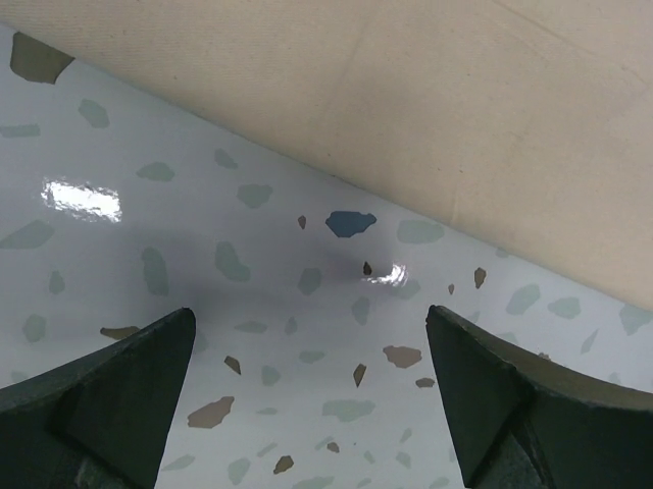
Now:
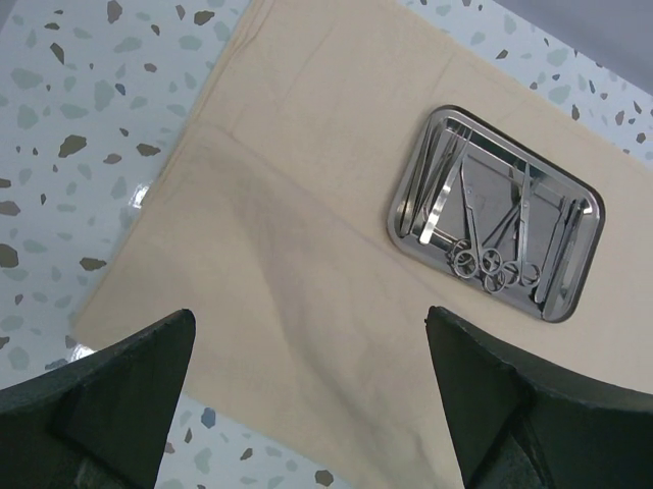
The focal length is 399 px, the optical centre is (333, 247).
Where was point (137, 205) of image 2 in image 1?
out of view
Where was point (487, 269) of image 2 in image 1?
out of view
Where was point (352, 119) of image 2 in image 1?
out of view
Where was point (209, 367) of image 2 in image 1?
hidden
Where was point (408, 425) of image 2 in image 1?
hidden
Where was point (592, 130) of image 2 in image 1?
out of view
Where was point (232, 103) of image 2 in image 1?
out of view
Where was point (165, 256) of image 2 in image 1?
out of view
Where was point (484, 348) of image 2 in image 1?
on the gripper
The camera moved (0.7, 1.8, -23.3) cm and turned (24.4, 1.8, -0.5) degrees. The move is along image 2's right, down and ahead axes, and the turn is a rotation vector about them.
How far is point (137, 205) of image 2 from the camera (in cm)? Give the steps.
Match in image 1: out of view, so can't triangulate
Estimated depth ≈ 33.9 cm
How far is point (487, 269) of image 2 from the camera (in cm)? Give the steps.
Match in image 1: out of view, so can't triangulate
Estimated depth ≈ 41.9 cm
